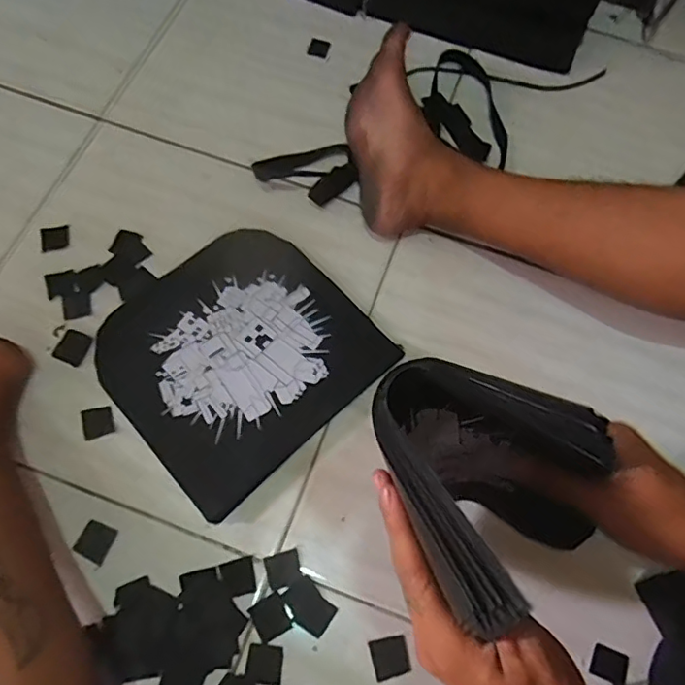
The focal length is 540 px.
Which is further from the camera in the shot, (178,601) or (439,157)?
(439,157)

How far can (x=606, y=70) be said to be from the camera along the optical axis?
0.725 meters

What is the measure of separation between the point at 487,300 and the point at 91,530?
468mm

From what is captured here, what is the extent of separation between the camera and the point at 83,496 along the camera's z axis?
20.44 inches

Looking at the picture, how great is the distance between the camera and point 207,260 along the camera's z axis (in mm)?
612

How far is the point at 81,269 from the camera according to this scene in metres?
0.601

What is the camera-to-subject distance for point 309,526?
51.6cm

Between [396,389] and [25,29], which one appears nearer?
[396,389]

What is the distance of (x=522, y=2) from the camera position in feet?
2.313

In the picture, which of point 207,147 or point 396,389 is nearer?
point 396,389

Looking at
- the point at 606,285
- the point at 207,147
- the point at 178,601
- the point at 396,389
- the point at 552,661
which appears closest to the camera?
the point at 552,661

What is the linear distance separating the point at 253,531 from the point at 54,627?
0.567 feet

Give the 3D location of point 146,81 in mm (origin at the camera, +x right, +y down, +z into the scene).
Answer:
(-256, -341, 708)

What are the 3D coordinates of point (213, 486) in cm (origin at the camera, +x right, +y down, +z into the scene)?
(-12.1, 13.6, 51.3)

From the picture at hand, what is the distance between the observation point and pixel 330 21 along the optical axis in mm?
749

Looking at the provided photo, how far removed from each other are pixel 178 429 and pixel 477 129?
513 millimetres

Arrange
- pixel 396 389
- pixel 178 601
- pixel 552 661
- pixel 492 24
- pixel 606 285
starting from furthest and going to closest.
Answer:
pixel 492 24, pixel 606 285, pixel 178 601, pixel 396 389, pixel 552 661

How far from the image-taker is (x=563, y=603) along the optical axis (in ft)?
1.662

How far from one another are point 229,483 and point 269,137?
0.424m

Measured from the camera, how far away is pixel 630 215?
50.2cm

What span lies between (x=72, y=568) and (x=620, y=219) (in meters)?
0.596

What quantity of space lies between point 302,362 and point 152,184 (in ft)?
0.952

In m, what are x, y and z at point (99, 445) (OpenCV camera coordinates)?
(-0.239, 0.102, 0.534)
